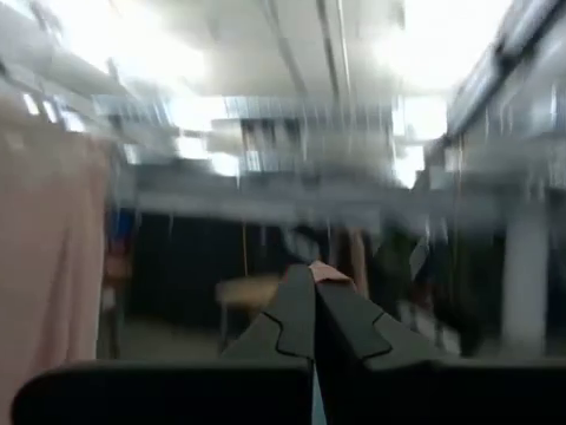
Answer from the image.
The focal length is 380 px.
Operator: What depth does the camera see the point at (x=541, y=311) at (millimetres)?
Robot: 4239 mm.
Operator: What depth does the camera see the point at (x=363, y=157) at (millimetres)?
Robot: 4433 mm.
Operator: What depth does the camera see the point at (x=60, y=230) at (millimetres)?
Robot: 1237 mm.
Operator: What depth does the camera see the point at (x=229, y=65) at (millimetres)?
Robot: 3534 mm.
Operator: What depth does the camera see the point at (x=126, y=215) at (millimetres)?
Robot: 5221 mm.
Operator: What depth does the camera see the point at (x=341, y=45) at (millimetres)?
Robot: 2980 mm.
